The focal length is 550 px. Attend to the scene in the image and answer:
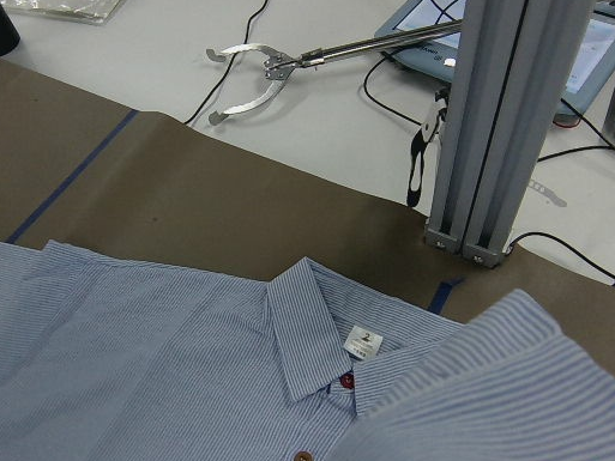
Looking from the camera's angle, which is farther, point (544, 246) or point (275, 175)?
point (544, 246)

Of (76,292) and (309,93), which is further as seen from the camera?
(309,93)

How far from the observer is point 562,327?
17.61 inches

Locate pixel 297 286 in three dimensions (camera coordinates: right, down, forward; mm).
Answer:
(-8, 48, 473)

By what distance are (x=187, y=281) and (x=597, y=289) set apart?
1.135 ft

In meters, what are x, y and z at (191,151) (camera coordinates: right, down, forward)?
(-0.126, -0.085, 0.594)

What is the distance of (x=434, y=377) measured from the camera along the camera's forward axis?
19.8 centimetres

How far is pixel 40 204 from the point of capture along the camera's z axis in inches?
22.46

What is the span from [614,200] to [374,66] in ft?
1.12

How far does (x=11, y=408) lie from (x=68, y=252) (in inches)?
5.60

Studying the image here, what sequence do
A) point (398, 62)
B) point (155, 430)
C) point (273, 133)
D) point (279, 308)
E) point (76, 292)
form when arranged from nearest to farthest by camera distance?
point (155, 430)
point (279, 308)
point (76, 292)
point (273, 133)
point (398, 62)

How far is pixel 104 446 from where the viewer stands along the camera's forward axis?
41.8 cm

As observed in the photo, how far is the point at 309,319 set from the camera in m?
0.46

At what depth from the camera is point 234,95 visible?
2.610 feet

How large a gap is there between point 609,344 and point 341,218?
0.24 meters

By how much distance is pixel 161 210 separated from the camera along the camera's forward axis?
0.55 meters

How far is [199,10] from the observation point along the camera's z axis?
921 millimetres

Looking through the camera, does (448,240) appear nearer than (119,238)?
Yes

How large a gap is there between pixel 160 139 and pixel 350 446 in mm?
488

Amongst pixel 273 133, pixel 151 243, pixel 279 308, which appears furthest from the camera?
pixel 273 133

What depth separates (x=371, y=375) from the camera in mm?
428

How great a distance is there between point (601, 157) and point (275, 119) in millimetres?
405

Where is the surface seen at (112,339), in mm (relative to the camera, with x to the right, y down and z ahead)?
(-169, 95, 472)
